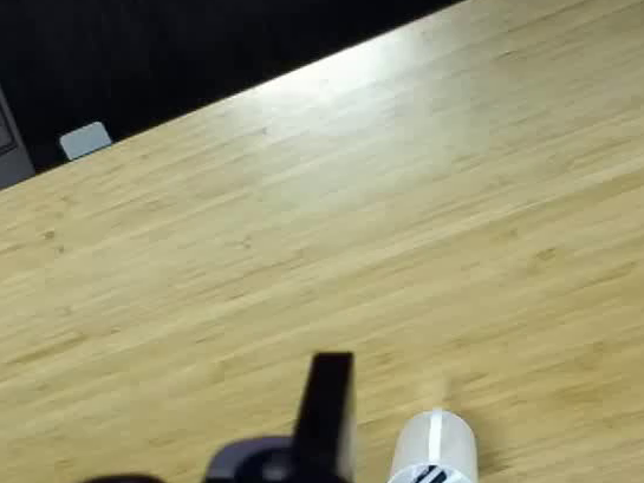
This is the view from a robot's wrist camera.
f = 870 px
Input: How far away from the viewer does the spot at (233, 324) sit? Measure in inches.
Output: 27.8 in.
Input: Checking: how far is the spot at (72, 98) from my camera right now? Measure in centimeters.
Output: 153.7 cm.
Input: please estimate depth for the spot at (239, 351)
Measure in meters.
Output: 0.714 m.
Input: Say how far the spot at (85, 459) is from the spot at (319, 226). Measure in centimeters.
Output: 30.8 cm.
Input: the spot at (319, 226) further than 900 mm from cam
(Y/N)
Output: N.
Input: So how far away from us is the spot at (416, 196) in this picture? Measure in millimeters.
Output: 642 mm.
